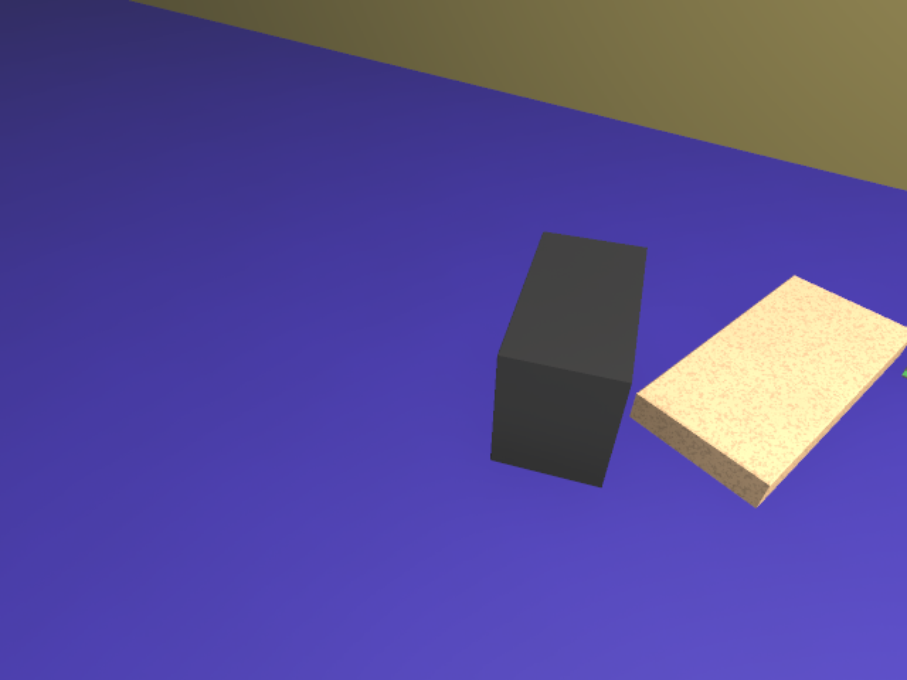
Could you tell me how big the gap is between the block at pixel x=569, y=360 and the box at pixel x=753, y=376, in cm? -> 0.8
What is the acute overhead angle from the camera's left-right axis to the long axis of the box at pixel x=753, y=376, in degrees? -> 39
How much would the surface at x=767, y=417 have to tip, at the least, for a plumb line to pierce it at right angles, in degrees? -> 0
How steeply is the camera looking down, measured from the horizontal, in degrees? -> 42
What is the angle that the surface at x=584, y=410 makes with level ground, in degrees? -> 90
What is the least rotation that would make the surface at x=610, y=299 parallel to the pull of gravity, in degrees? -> 90
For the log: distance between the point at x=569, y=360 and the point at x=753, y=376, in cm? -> 11.7
